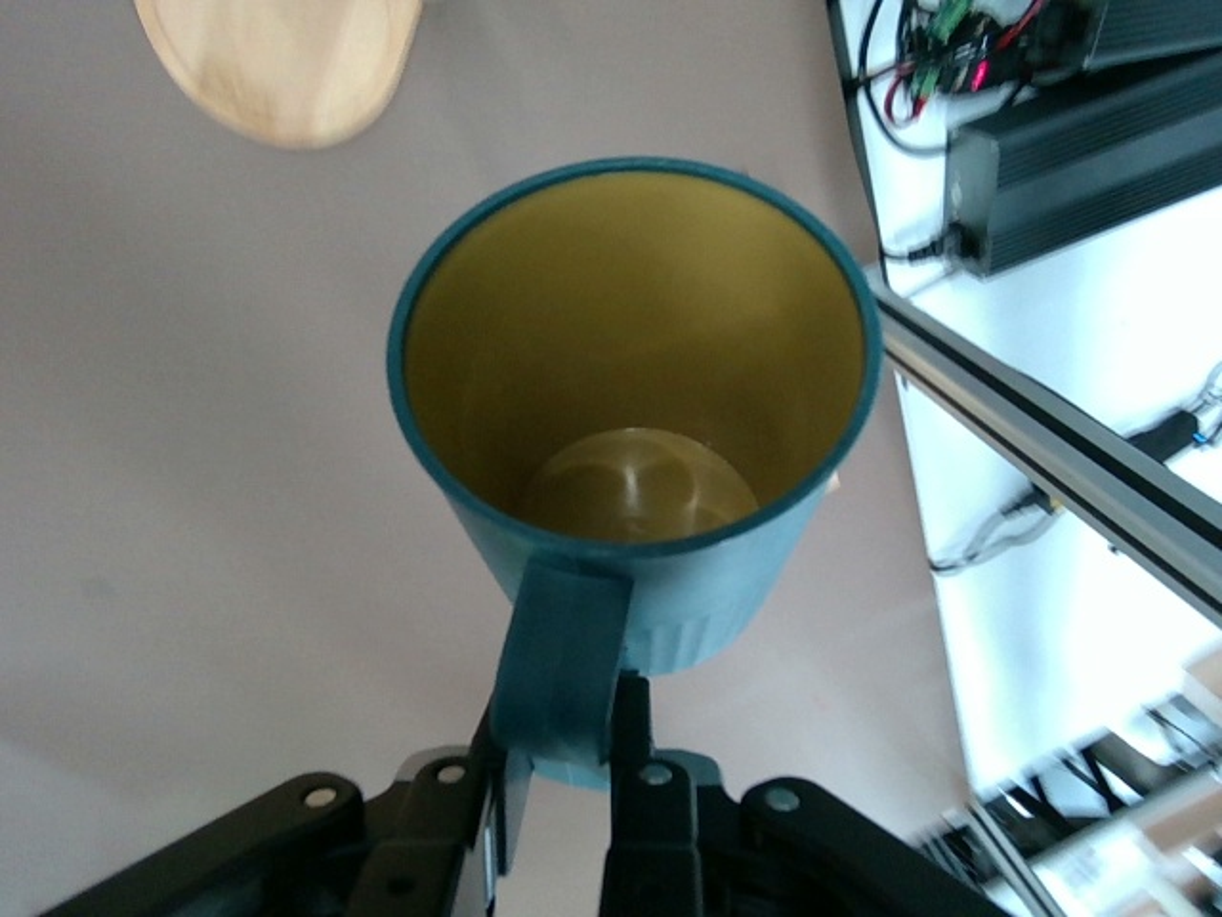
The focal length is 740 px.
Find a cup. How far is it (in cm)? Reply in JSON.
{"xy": [634, 362], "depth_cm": 19.1}
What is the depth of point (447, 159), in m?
0.485
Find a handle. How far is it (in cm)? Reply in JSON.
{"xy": [558, 673], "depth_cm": 11.2}
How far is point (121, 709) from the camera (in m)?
0.651
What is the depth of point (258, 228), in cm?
47.1
